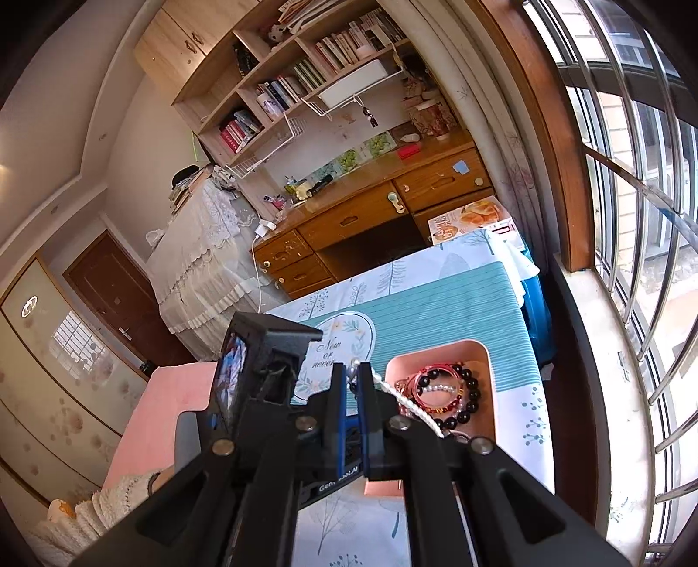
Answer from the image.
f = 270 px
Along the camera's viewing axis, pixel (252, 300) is 145.0 cm out.
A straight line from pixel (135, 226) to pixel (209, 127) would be 196.2 cm long.
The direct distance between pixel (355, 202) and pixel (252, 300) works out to 82.8 cm.
